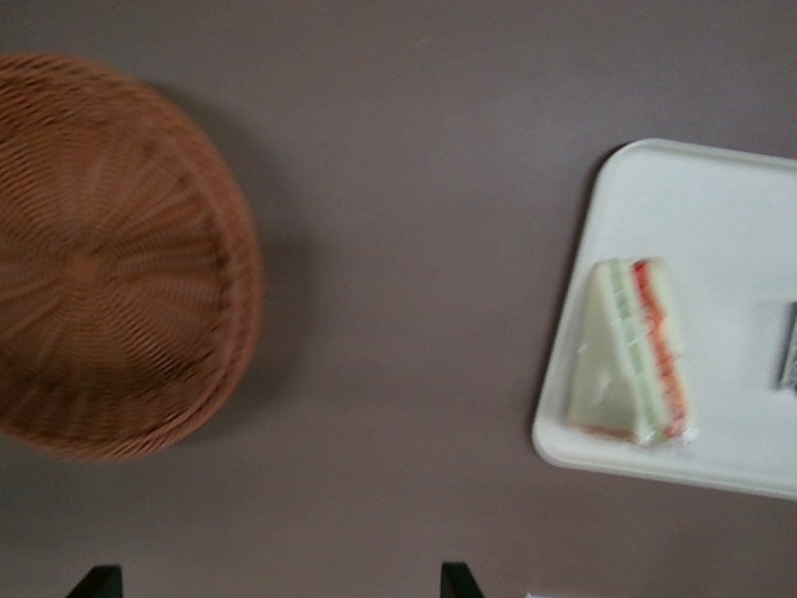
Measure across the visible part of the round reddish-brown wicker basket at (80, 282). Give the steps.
Physical span ~ 28.9 cm
Opposite edges: (80, 60), (80, 457)
Apparent span = 457 - 60 = 397 px
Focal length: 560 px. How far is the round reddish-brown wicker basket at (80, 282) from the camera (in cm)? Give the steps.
Depth = focal length * physical span / apparent span = 560 * 28.9 / 397 = 40.8 cm
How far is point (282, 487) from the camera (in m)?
0.509
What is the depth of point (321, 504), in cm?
51.3
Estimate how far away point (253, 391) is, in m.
0.482
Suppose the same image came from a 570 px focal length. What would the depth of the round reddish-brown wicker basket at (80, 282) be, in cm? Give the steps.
Depth = focal length * physical span / apparent span = 570 * 28.9 / 397 = 41.5 cm
